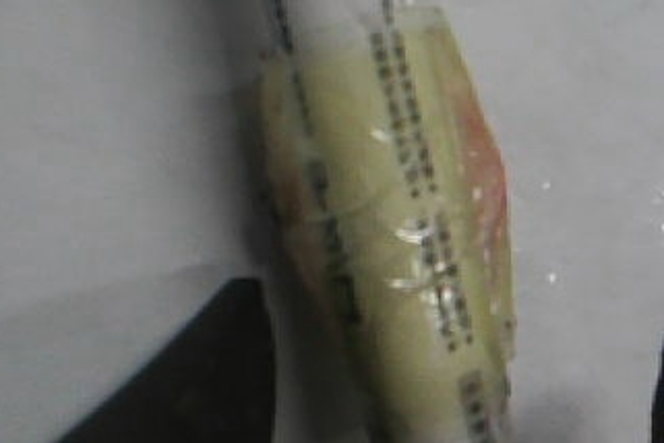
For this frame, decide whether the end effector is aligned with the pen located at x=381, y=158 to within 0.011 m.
Nope.
